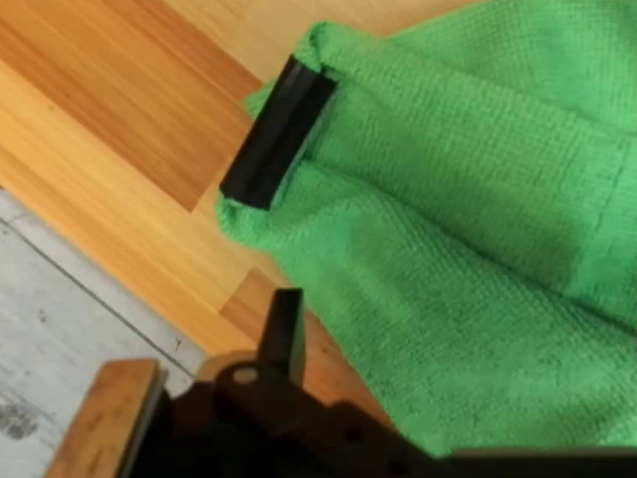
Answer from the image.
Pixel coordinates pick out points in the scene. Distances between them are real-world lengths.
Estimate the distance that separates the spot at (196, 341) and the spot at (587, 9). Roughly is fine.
20 centimetres

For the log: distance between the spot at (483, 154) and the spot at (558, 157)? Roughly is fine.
2 centimetres

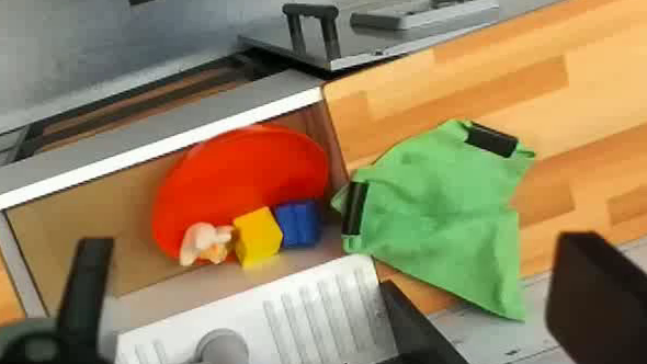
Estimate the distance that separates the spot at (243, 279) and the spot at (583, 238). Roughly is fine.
66 centimetres

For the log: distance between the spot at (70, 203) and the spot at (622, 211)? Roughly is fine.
56 centimetres

